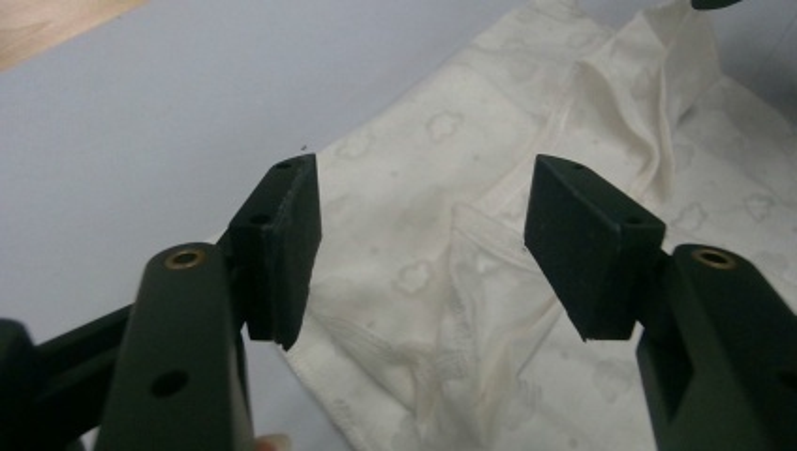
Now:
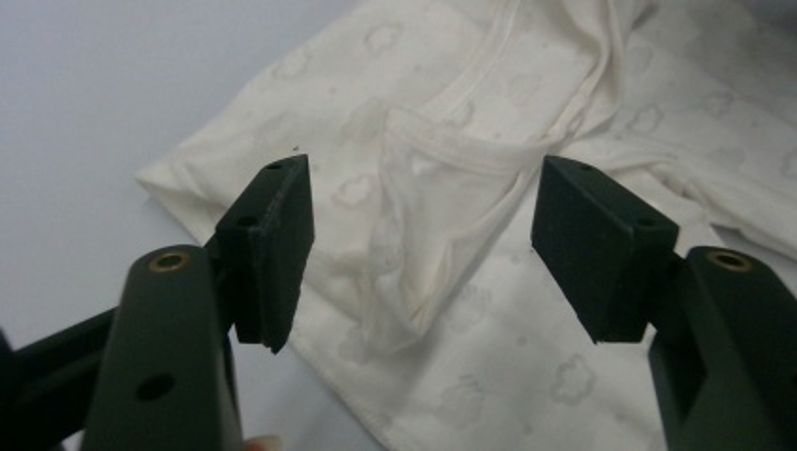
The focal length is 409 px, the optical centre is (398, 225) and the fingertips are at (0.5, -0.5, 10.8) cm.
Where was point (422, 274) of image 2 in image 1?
[482, 372]
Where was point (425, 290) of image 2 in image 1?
[483, 388]
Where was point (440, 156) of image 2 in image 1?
[504, 256]
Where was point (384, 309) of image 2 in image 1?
[451, 413]
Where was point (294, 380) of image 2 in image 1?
out of view
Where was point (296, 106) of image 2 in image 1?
[358, 187]
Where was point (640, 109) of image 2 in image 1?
[684, 208]
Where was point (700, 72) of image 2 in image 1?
[739, 173]
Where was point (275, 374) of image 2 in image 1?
out of view
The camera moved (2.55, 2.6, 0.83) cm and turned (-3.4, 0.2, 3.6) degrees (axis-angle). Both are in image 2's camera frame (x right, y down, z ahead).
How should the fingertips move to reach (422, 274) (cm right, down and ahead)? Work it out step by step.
Match in image 1: (482, 372)
Lens distortion: small
Without the rotation = (482, 372) rotated by (3.4, -0.2, -3.6) degrees = (487, 340)
Parallax in y = 340 - 274 = 66 px
Pixels from centre = 340 - 225 = 115 px
Depth = (focal length * move down - pixels from centre * move ahead) / parallax = (409 * 2.6 - 115 * 0.83) / 66 = (1063.4 - 95.45) / 66 = 967.95 / 66 = 14.7 cm
Right of the camera = (x - centre x) * depth / focal length = (422 - 398) * 14.7 / 409 = 0.9 cm
Down from the camera = (y - centre y) * depth / focal length = (274 - 225) * 14.7 / 409 = 1.8 cm
From the fingertips = (right, down, depth) - fingertips = (0.9, 1.8, 14.7) - (0.5, -0.5, 10.8) = (0.4, 2.3, 3.9) cm
Between the fingers? no
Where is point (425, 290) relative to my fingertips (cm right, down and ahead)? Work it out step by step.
Match in image 1: (483, 388)
Lens distortion: small
Without the rotation = (483, 388) rotated by (3.4, -0.2, -3.6) degrees = (489, 355)
Parallax in y = 355 - 290 = 65 px
Pixels from centre = 355 - 225 = 130 px
Depth = (focal length * move down - pixels from centre * move ahead) / parallax = (409 * 2.6 - 130 * 0.83) / 65 = (1063.4 - 107.9) / 65 = 955.5 / 65 = 14.7 cm
Right of the camera = (x - centre x) * depth / focal length = (425 - 398) * 14.7 / 409 = 1.0 cm
Down from the camera = (y - centre y) * depth / focal length = (290 - 225) * 14.7 / 409 = 2.3 cm
From the fingertips = (right, down, depth) - fingertips = (1.0, 2.3, 14.7) - (0.5, -0.5, 10.8) = (0.5, 2.8, 3.9) cm
Between the fingers? no
